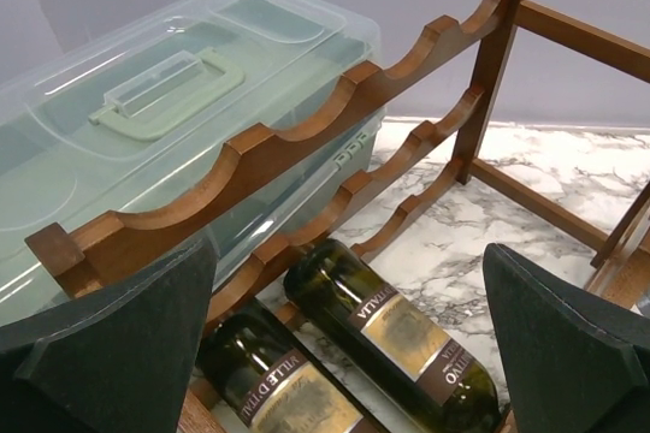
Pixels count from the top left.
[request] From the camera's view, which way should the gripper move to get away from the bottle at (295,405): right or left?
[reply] right
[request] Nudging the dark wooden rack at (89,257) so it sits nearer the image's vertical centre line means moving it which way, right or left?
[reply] right
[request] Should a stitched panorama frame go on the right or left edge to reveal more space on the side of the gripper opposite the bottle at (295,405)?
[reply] right
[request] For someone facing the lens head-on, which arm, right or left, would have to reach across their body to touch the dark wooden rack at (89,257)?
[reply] left
